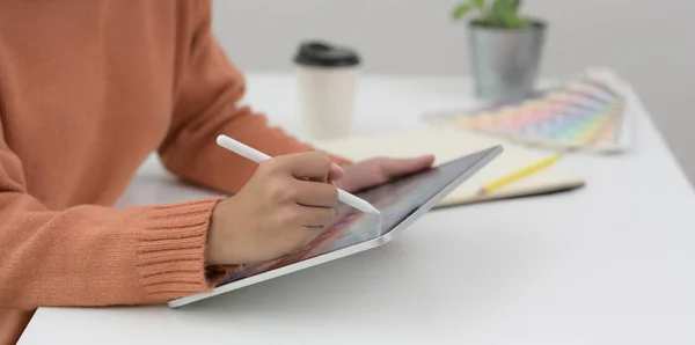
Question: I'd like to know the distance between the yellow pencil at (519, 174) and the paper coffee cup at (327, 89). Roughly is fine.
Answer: 1 foot

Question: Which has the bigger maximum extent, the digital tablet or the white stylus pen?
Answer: the digital tablet

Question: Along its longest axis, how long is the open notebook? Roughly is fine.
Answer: 1 foot

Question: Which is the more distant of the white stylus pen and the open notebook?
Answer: the open notebook

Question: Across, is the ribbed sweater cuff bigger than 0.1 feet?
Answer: yes

